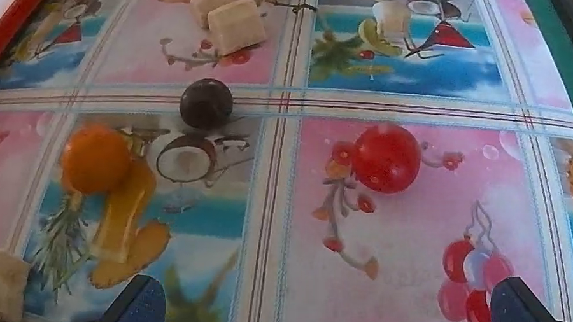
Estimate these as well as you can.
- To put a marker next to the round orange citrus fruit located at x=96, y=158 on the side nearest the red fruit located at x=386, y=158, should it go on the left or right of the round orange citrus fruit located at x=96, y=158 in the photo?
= right
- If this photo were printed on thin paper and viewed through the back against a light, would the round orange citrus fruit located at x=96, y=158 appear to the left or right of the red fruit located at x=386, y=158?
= right
